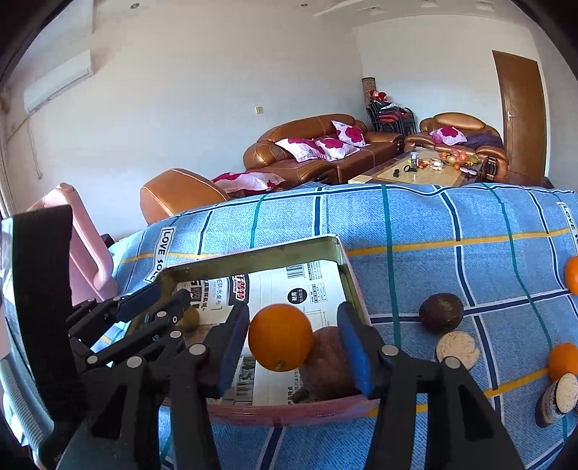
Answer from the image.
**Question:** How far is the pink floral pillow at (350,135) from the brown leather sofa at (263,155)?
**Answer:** 1.189m.

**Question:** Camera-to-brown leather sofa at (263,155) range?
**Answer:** 2.120m.

